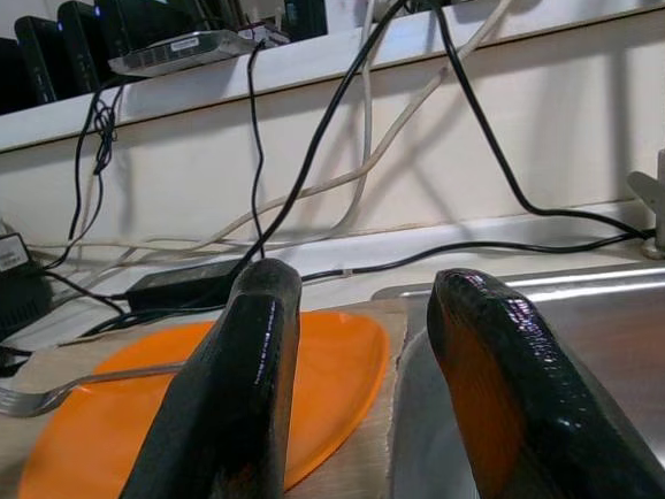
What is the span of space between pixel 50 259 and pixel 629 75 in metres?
0.671

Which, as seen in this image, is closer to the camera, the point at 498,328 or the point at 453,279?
the point at 498,328

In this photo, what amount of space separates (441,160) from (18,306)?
0.505 metres

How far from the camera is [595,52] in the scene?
0.410 m

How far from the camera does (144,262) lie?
562 mm

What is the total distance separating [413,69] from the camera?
438 millimetres

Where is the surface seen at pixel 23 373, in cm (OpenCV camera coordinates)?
(-26.1, 10.4, 38.6)

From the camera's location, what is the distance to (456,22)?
38.9cm

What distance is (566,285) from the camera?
0.384m

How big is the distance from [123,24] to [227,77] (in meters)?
0.163

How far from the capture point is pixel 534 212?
38.3 centimetres

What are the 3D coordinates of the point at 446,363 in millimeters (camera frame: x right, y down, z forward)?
(24, 24, 95)

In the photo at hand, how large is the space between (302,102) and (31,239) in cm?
40.0

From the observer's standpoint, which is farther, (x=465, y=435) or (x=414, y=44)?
(x=414, y=44)

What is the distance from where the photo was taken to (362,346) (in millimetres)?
319

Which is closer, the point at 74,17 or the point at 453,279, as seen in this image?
the point at 453,279

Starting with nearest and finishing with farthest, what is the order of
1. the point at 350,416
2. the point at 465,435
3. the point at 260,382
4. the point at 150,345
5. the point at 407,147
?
the point at 260,382, the point at 465,435, the point at 350,416, the point at 150,345, the point at 407,147

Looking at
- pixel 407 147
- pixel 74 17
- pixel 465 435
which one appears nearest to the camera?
pixel 465 435

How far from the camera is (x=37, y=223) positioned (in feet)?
1.908

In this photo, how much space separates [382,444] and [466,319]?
173mm

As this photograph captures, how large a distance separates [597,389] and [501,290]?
2.5 centimetres

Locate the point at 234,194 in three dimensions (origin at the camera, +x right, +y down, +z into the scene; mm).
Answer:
(-109, -61, 512)

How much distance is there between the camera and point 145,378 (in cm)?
34.8
